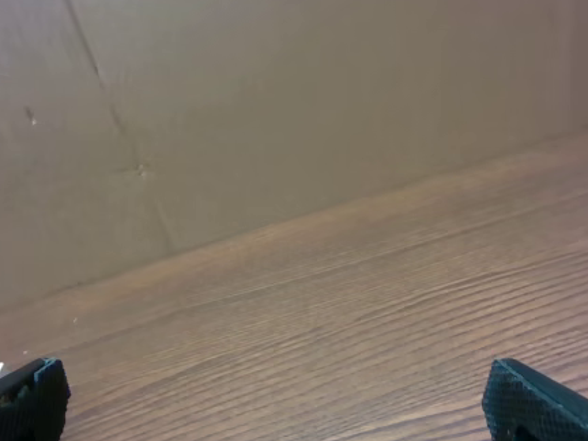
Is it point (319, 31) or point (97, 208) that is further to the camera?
point (97, 208)

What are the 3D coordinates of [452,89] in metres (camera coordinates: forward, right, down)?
(0.608, 0.213, -0.177)

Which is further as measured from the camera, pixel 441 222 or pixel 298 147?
pixel 298 147

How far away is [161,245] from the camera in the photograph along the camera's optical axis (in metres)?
0.629

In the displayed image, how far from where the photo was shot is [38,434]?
3.26 inches

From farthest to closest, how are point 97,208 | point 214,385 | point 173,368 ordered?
1. point 97,208
2. point 173,368
3. point 214,385

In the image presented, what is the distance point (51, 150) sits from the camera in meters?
0.553

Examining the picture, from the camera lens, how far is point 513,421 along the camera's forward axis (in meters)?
0.086

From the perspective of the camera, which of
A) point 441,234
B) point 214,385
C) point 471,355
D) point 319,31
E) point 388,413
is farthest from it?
point 319,31

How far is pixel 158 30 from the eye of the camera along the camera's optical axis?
523 mm

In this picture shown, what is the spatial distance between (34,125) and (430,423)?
548 millimetres

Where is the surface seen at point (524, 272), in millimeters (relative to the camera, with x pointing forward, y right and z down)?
(402, 205, 47)

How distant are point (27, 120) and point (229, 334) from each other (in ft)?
1.231

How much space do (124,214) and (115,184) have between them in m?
0.045

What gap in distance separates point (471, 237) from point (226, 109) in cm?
33.3

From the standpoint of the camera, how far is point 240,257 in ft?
1.873

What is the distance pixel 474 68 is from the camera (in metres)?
0.601

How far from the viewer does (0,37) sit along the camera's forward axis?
1.631ft

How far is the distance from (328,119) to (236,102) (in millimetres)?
126

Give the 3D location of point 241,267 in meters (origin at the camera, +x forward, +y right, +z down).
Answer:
(0.547, -0.066, 0.058)

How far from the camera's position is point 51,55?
51.3cm

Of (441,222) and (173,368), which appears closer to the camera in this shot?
(173,368)

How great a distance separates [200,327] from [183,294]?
0.083m
